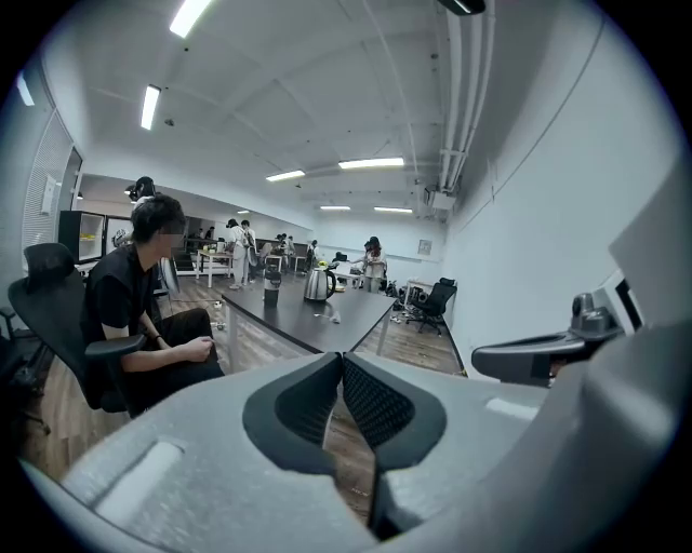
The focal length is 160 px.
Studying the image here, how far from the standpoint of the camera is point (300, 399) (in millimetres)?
67

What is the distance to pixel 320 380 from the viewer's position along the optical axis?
0.084m

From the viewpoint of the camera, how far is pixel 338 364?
100 mm

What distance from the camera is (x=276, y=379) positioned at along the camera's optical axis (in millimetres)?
66

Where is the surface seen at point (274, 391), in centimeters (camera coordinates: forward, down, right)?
(5.8, 4.9, -3.0)

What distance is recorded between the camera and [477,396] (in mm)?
49

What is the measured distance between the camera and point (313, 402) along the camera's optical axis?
2.99 inches

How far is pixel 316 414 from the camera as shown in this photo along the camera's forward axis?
0.251 feet

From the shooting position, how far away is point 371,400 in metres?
0.074

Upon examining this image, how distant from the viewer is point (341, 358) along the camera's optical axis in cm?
10.3

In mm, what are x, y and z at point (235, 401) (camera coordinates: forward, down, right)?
(49, 50, -44)
